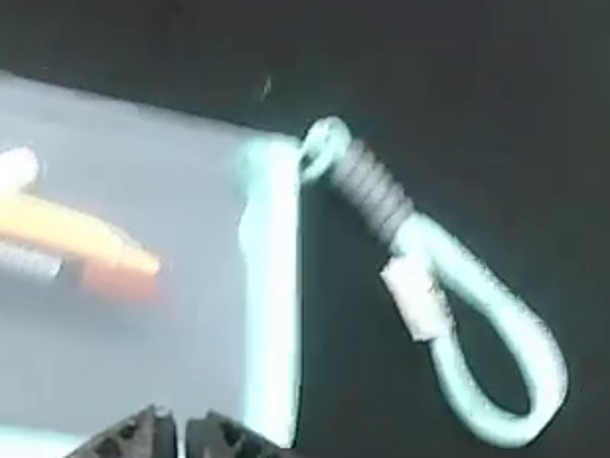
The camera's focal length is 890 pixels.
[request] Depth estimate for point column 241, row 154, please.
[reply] 31.1 cm
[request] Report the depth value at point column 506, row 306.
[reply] 31.5 cm
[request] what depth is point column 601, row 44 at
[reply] 39.8 cm
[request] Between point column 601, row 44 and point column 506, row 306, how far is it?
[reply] 14.6 cm
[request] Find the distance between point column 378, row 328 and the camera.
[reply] 30.4 cm
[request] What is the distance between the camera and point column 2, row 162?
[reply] 28.0 cm
